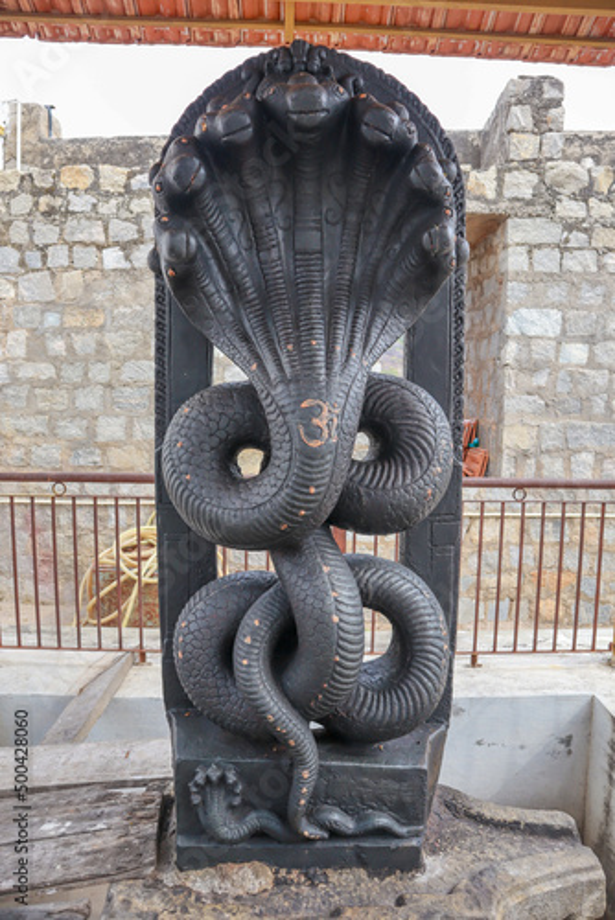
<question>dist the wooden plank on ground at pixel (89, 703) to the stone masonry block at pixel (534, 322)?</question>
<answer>329 cm</answer>
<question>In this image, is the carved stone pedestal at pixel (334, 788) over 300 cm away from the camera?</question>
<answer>no</answer>
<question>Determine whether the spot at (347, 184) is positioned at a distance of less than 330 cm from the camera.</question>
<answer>yes</answer>
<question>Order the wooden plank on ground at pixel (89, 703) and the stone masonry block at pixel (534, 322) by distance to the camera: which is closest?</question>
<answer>the wooden plank on ground</answer>
